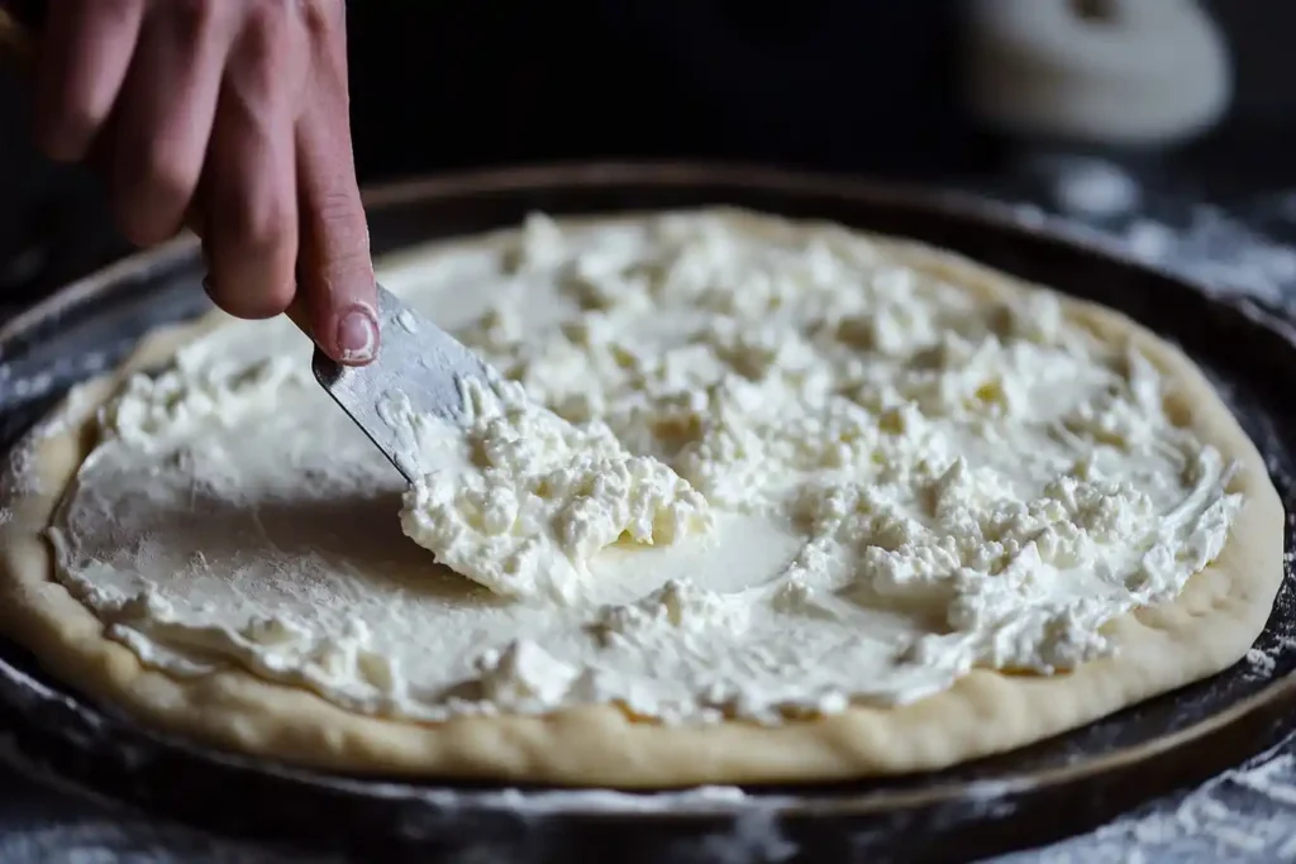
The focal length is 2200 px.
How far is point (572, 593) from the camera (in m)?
0.47
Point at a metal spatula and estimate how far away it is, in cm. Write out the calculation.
Location: (401, 373)
Edge pixels: (349, 415), (453, 339)
Size in the image = √((453 - 349)² + (415 - 339)²) = 129 px
Real size ≈ 2.9 cm
Depth = focal length × real size / size in the image = 2200 × 2.9 / 129 = 49.5 cm
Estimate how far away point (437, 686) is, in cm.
44.7
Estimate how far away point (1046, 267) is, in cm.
65.1
